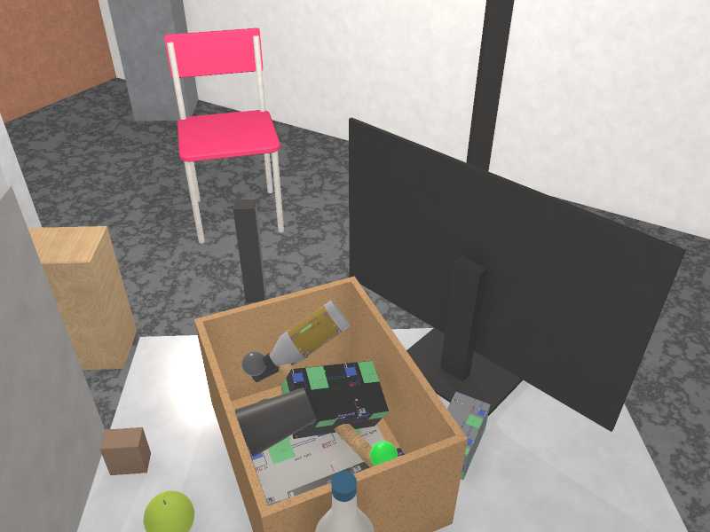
1. What is the direct line distance between the bottle at pixel 307,336 and the cup at pixel 274,419 (inches)? Digits only.
6.5
2. How far from the ball at pixel 253,363 is the spot at 77,344 (inches)? Digits only.
56.3
3. Between the ball at pixel 253,363 and the cup at pixel 274,419, which is nearer the lens?
cup
4. the spot at 569,377 or the spot at 77,344 nearer to camera
spot at 569,377
5. Can you tell how far the spot at 124,465 is from the camera (inches)? Digits only.
41.9
6. Let me know the depth of the spot at 255,340. Measure in inches. Digits only.
44.9
7. Depth estimate for the bottle at pixel 307,336, please. Measure in inches. Digits only.
40.8
8. Give the depth of the spot at 320,402 relative to the camera. Measure in inches. Digits only.
39.4
